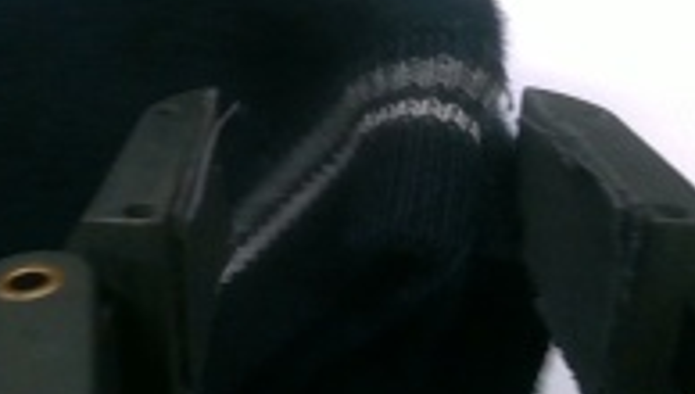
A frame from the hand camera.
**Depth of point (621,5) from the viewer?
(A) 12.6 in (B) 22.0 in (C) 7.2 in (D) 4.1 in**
A

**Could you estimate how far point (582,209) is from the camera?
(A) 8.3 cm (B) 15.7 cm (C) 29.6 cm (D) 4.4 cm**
A

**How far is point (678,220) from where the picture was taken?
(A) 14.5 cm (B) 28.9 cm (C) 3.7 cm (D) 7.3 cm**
D

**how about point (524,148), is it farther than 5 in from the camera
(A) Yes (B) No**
B

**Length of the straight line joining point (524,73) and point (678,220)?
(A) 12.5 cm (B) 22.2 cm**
B

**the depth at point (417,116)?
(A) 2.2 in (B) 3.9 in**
B

